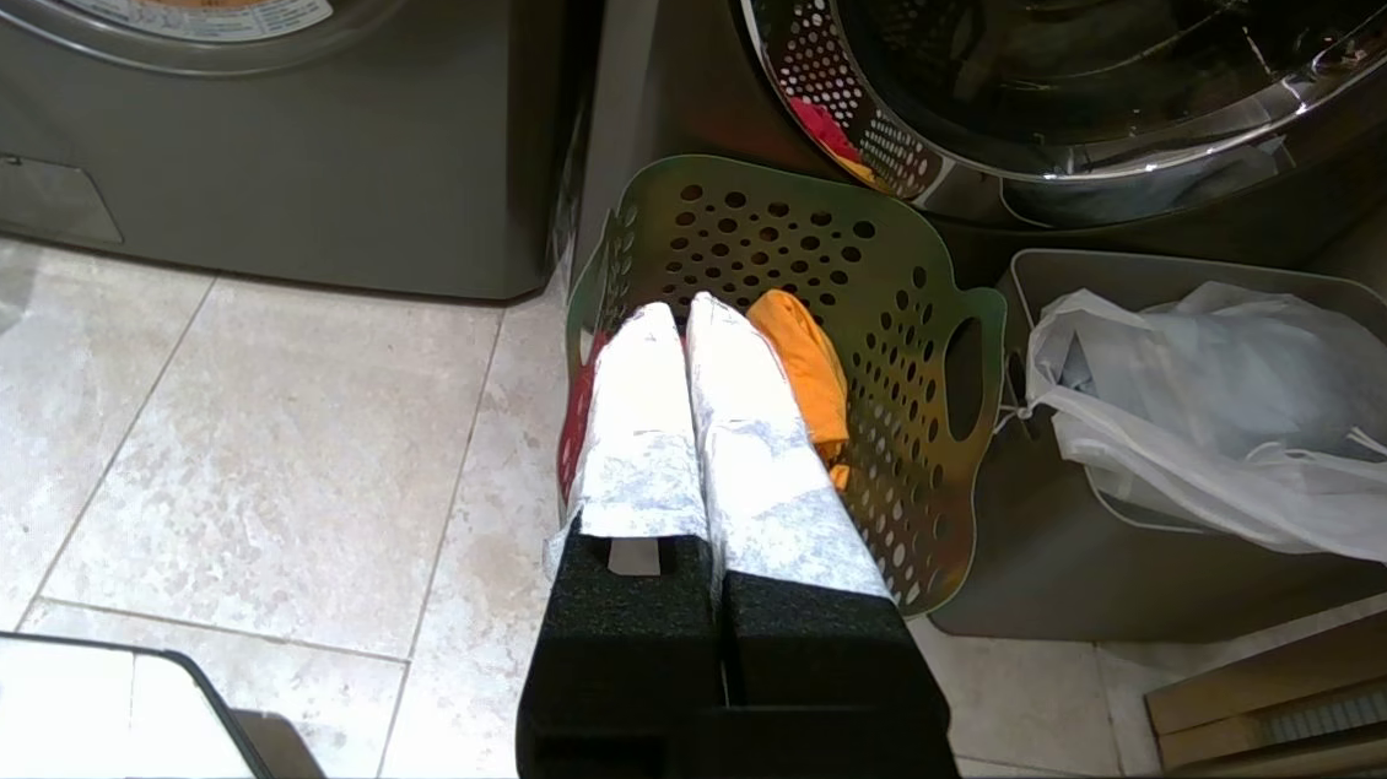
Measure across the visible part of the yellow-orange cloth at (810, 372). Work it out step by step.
Real size ≈ 15.7 cm
Edge pixels: (769, 291), (846, 442)
Size in pixels = √((846 − 769)² + (442 − 291)²) = 169 px
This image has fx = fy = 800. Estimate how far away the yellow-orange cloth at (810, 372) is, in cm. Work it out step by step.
Depth = focal length × real size / size in pixels = 800 × 15.7 / 169 = 74.3 cm
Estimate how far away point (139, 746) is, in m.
0.435
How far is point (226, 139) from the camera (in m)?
0.733
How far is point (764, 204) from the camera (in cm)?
70.0
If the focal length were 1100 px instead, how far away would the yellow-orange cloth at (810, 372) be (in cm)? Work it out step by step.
Depth = focal length × real size / size in pixels = 1100 × 15.7 / 169 = 102.2 cm
